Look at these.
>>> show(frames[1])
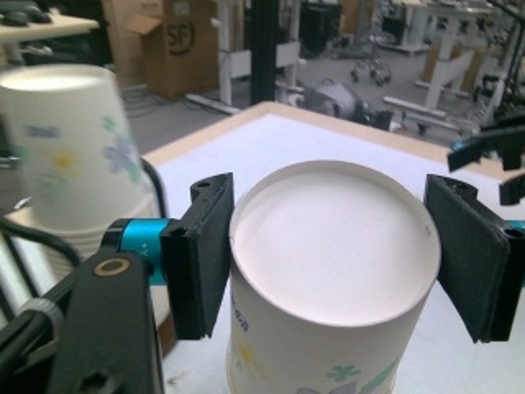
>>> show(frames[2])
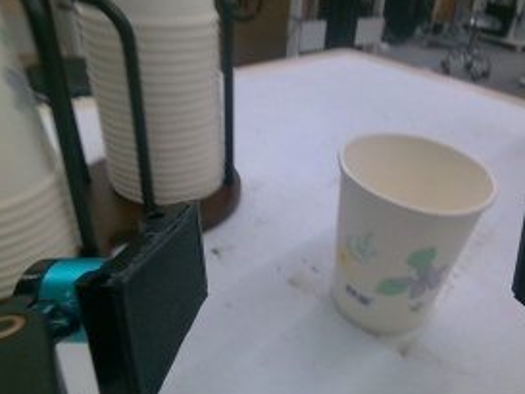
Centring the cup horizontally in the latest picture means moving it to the left.
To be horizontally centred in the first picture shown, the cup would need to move right.
